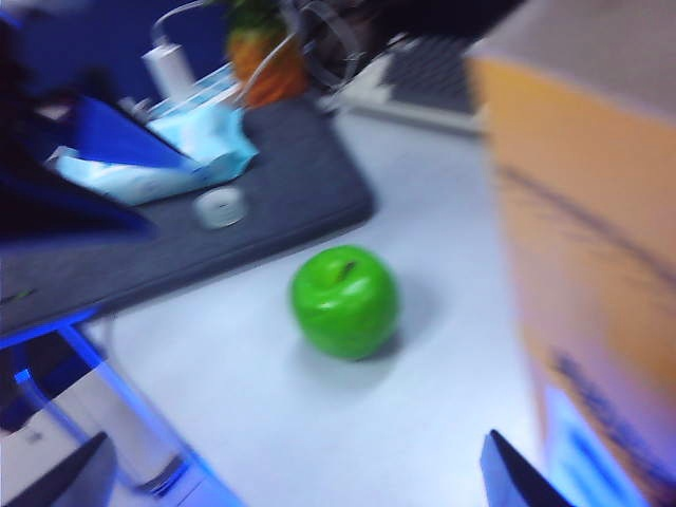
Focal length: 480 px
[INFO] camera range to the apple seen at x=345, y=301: 0.32 metres
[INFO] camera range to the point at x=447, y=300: 0.39 metres
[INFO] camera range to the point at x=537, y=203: 0.09 metres
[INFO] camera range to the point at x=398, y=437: 0.32 metres
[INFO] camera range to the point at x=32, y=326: 0.44 metres
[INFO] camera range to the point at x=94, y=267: 0.47 metres
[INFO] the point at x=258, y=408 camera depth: 0.35 metres
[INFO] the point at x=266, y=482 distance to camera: 0.31 metres
